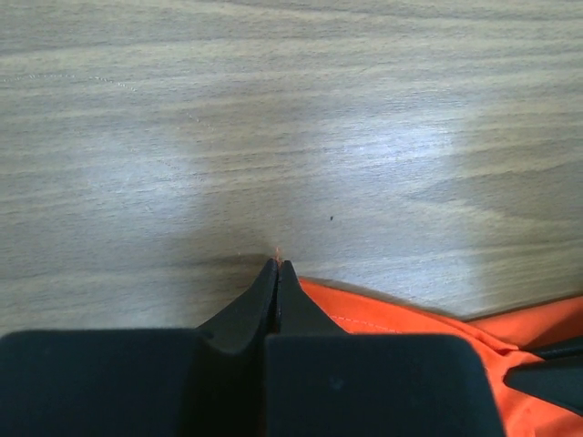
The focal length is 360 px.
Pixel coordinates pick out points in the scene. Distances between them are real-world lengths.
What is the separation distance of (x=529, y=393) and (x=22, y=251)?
235 mm

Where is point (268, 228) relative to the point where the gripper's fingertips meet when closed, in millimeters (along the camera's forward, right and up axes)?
(2, -4, 17)

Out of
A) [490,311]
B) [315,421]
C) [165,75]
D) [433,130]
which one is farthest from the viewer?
[490,311]

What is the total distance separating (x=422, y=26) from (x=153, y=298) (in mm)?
160

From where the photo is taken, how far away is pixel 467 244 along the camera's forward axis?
171 mm

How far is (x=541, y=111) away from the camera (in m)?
0.166

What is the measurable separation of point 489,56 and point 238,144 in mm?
118

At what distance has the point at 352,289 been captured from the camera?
164 millimetres

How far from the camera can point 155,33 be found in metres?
0.131

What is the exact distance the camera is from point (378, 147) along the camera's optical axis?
15.4cm

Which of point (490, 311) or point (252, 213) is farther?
point (490, 311)

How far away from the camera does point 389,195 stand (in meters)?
0.159

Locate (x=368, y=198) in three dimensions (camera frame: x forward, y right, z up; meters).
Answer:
(0.157, 0.033, 0.011)

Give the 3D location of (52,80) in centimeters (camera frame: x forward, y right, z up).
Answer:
(12.7, -8.7, 5.1)

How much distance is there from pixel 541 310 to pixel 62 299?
0.225 meters

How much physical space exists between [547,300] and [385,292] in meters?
0.093

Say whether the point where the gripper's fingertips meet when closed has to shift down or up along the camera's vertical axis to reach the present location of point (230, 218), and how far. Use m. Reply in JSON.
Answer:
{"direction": "up", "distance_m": 0.021}

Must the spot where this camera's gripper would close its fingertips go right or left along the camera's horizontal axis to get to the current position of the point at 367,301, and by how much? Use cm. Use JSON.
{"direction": "right", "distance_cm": 4.0}

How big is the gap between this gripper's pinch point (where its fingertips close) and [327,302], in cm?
2.8

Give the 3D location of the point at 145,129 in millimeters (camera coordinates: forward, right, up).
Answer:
(136, -57, 36)

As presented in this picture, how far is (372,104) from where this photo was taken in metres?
0.150

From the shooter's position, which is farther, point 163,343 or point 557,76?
point 557,76

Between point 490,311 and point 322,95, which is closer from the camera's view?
point 322,95

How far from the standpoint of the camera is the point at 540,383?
0.168 m

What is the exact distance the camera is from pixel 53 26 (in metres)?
0.124

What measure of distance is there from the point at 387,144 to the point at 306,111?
3.8cm

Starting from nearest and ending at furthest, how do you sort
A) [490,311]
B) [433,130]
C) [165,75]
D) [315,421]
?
[315,421] → [165,75] → [433,130] → [490,311]
